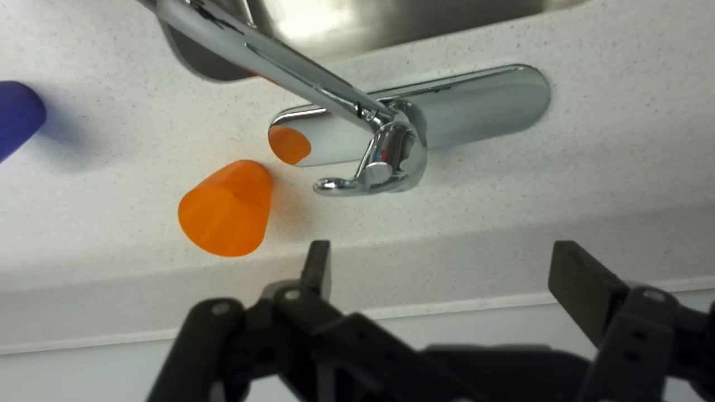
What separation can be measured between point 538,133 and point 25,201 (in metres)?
0.552

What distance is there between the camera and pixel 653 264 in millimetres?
349

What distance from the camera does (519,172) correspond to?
1.302 ft

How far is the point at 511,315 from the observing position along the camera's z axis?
354 millimetres

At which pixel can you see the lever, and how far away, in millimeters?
[346, 188], 216 millimeters

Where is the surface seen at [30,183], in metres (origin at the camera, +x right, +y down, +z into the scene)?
(-0.362, -0.021, 0.451)

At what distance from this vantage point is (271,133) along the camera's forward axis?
0.389m

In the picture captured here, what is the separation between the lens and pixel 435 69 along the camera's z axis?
1.157ft

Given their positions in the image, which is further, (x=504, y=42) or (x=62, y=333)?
(x=62, y=333)

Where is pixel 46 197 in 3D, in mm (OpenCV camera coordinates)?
(-351, -5, 459)

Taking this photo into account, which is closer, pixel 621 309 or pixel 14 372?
pixel 621 309

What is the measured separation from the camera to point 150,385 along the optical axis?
376 millimetres

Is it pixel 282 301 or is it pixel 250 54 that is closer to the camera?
pixel 282 301

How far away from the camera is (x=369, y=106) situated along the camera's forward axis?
0.317 meters

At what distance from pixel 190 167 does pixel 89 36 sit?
14.2 centimetres

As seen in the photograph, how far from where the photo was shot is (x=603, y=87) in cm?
34.9

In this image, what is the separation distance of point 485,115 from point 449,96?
0.125ft

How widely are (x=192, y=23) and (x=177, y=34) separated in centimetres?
16.8
